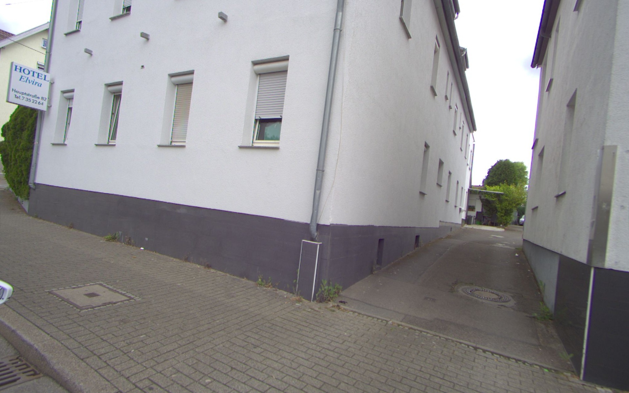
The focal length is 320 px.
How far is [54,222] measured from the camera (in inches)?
335

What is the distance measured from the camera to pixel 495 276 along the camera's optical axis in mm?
7200

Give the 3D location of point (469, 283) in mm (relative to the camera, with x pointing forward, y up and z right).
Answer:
(6410, -1491, 3041)

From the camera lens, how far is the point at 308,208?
188 inches

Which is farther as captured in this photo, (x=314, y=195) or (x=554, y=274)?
(x=554, y=274)

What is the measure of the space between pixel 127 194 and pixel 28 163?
502cm

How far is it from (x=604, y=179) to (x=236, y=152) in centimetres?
483

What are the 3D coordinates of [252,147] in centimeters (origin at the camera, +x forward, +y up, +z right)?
(531, 91, -104)

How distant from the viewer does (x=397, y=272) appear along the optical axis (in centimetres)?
661

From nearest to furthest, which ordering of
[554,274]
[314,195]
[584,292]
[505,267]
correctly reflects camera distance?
[584,292] → [314,195] → [554,274] → [505,267]

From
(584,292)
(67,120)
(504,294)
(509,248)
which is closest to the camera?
(584,292)

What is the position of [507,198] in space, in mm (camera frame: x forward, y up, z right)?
(23372, 455, 13847)

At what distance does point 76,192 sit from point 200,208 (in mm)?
4434

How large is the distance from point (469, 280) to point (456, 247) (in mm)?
4497

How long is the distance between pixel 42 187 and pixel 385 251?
9435mm

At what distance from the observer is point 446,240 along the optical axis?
40.8 ft

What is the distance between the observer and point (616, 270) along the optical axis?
9.92 feet

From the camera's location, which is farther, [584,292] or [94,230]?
[94,230]

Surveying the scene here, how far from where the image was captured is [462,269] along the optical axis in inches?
298

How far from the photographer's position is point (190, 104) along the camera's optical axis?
6202 mm

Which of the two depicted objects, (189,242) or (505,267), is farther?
(505,267)

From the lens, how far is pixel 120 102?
7.26 m

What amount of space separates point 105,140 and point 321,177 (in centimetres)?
627
